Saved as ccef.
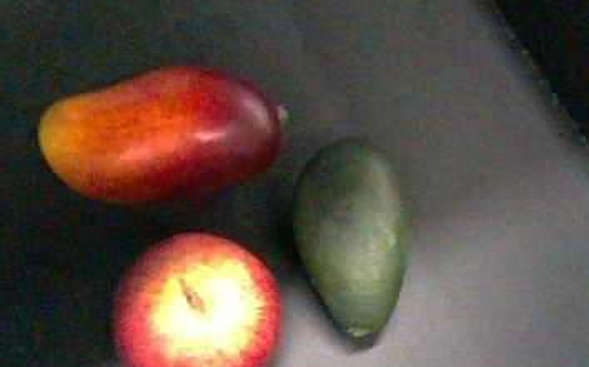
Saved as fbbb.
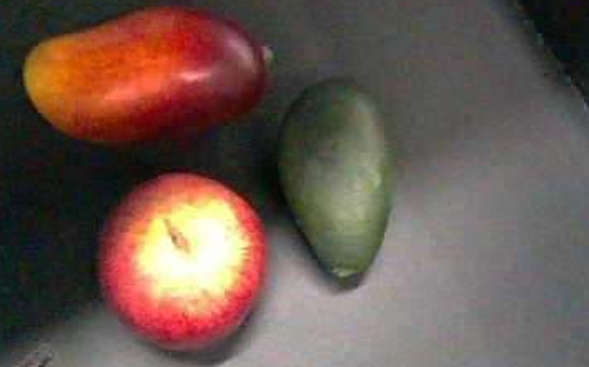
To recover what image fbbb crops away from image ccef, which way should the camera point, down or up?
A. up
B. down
A. up
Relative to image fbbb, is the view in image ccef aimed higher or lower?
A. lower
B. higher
B. higher
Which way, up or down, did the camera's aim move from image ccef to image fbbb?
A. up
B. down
B. down
